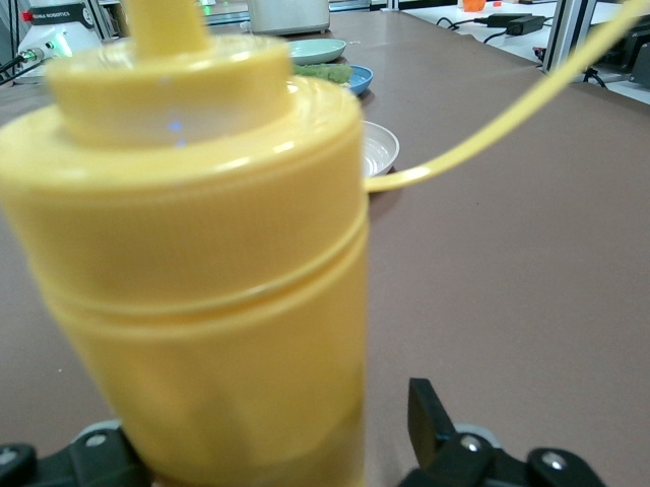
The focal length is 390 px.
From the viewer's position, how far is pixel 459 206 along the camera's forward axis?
0.34 meters

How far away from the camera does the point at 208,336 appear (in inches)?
3.12

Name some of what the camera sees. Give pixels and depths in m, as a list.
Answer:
- bottle (203, 263): 0.073 m

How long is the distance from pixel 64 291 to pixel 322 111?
64mm

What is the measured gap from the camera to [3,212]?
0.41 m

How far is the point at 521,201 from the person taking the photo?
0.34 meters

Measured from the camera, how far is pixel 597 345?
8.33 inches

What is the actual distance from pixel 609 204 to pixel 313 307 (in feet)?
1.09

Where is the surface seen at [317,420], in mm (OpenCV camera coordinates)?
(-3, 49, 109)

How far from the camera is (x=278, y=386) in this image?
0.09m

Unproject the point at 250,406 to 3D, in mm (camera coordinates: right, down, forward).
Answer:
(-18, 38, 92)

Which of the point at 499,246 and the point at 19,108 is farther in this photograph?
the point at 19,108

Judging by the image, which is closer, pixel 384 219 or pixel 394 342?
pixel 394 342

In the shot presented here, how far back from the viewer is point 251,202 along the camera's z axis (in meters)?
0.07

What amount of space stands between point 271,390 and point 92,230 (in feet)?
0.17

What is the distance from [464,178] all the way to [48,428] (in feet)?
1.20

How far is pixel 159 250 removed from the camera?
7.0 centimetres

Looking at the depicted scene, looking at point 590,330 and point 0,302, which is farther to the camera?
point 0,302
